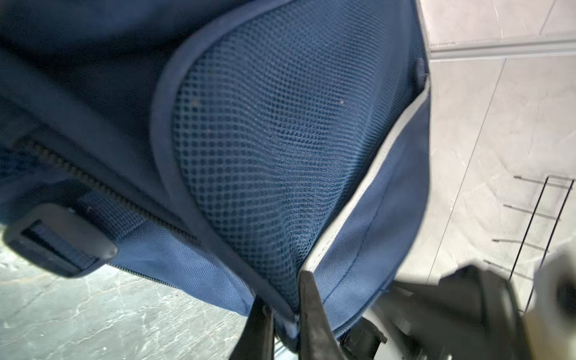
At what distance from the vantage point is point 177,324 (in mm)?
223

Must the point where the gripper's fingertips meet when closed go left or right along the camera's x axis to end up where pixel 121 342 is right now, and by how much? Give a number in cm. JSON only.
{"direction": "left", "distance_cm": 15.3}

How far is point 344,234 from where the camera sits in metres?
0.109

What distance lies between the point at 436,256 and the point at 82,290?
0.829 m

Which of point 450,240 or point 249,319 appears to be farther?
point 450,240

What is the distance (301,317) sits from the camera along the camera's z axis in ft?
0.201

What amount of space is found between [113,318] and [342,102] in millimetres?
246

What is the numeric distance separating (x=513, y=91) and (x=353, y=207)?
0.818 metres

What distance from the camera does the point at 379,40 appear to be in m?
0.097

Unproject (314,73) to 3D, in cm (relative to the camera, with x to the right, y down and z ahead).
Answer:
(1.0, -3.6, 7.6)

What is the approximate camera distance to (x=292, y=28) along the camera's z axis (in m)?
0.066

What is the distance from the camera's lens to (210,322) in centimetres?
25.6

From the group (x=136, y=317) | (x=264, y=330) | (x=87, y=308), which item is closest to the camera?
(x=264, y=330)

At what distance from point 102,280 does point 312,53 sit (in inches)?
8.64

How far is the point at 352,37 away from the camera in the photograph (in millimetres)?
85

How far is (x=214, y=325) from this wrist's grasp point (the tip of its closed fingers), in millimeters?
234

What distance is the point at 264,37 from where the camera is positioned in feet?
0.197

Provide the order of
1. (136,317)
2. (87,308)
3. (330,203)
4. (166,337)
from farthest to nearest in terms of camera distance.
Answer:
1. (166,337)
2. (136,317)
3. (87,308)
4. (330,203)

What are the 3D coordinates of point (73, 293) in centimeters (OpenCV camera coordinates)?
(-16.2, 8.5, 15.2)

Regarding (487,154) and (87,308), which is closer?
(87,308)

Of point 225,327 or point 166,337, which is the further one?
point 225,327

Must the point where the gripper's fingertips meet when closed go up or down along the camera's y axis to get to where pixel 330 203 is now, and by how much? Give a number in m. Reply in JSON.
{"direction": "up", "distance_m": 0.037}

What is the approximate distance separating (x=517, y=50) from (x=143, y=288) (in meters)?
0.978

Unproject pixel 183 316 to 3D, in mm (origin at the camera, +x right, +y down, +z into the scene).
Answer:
(-117, 149, 225)

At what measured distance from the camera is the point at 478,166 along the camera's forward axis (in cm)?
61.4

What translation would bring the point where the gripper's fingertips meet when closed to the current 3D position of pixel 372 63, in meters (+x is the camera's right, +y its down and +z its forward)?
(0.041, -0.100, 0.000)

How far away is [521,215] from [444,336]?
689 millimetres
